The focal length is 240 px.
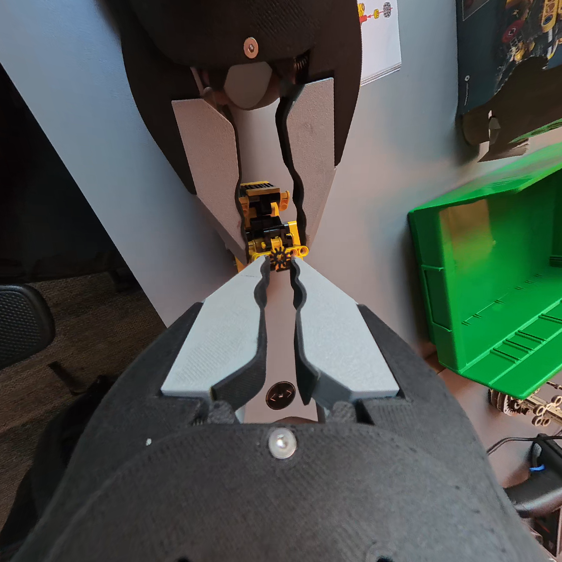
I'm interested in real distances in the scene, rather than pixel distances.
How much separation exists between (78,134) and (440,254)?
314 mm

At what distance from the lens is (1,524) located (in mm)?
857

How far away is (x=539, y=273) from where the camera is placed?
374 mm

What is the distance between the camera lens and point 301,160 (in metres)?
0.127

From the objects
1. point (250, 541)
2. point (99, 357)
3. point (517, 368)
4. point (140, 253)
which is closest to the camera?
point (250, 541)

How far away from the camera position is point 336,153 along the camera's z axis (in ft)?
0.422

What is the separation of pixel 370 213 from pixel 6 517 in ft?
5.153

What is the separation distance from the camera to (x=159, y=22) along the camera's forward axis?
0.081m

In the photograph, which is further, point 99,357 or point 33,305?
point 99,357

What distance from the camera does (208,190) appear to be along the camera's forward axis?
12.5 cm

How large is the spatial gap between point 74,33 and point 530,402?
60.5 centimetres

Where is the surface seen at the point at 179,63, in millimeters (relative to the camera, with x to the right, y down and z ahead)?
(-39, -83, 90)

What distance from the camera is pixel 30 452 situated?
0.845 meters

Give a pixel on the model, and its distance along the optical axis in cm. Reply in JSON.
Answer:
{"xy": [269, 225], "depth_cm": 17.9}

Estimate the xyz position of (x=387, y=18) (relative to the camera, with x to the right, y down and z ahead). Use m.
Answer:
(0.096, -0.236, 0.213)

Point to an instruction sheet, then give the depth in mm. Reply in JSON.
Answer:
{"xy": [380, 39], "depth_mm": 216}

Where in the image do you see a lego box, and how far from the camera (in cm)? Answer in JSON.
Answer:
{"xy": [510, 54], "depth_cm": 20.7}

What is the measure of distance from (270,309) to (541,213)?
16.83 inches

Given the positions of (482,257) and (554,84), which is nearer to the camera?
(554,84)

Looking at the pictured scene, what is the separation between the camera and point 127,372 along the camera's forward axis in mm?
68
